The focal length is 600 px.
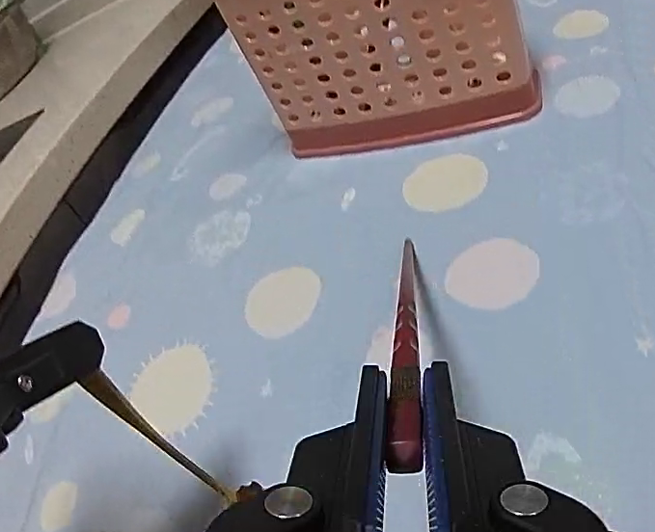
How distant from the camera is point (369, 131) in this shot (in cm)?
40.4

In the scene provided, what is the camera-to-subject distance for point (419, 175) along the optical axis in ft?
1.217

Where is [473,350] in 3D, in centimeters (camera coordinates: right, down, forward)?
(6.7, 4.0, 27.3)

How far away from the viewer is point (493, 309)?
0.282 meters

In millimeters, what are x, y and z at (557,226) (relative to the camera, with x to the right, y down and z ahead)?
(120, -20, 297)

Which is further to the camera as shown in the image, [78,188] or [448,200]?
[78,188]

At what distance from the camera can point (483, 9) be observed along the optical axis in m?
0.318

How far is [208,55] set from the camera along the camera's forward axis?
68.2cm

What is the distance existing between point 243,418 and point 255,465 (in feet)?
0.094

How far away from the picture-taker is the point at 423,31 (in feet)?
1.112

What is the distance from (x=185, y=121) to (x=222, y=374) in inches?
12.51

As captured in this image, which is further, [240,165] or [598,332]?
[240,165]

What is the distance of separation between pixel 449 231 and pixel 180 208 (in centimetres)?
22.4

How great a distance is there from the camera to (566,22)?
42.6cm

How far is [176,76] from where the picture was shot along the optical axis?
708 millimetres

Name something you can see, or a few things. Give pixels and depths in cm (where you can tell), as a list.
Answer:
- dark red chopstick [406,333]
- pink perforated plastic holder [385,54]: 35.4 cm

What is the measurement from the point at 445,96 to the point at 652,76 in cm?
14.3

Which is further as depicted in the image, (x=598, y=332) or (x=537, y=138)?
(x=537, y=138)
